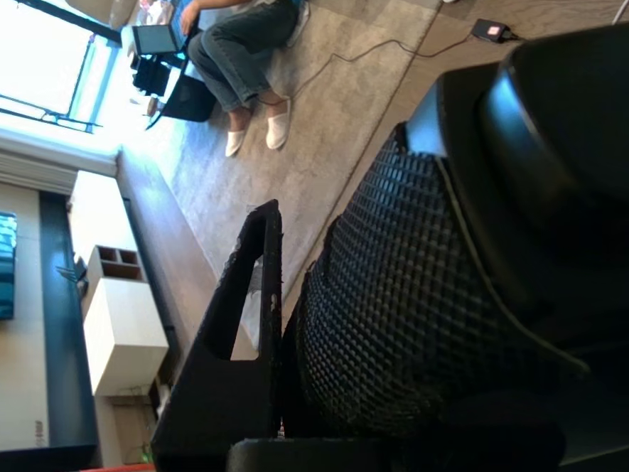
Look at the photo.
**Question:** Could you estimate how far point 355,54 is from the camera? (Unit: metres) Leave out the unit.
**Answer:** 1.95

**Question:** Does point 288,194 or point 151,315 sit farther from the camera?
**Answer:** point 151,315

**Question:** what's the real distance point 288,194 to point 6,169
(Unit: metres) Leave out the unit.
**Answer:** 3.05

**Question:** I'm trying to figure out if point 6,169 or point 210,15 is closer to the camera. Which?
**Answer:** point 210,15

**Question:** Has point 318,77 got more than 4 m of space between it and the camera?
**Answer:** No

